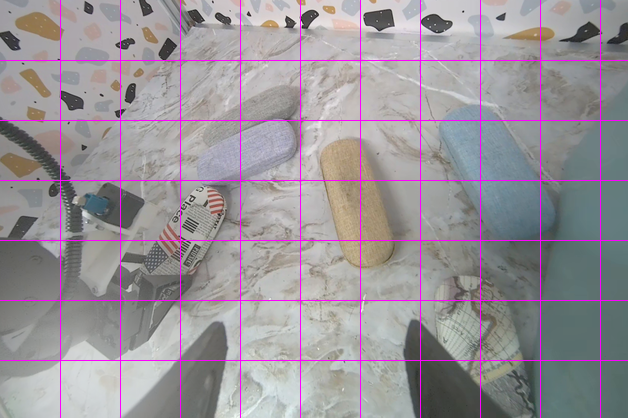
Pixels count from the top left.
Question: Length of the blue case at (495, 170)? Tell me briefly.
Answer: I make the blue case at (495, 170) about 15.4 cm.

